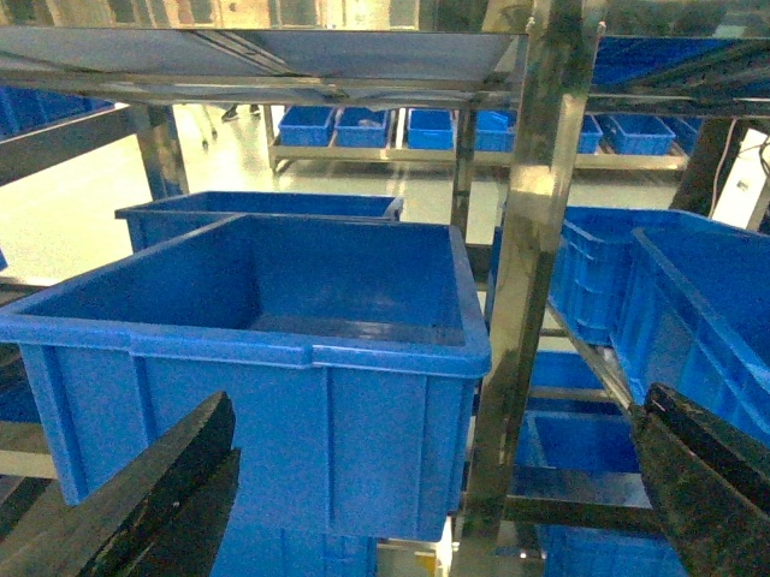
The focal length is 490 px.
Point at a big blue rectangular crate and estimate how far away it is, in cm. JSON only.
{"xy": [259, 362], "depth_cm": 31.6}
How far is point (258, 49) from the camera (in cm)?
36.6
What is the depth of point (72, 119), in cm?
87.4
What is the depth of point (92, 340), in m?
0.328
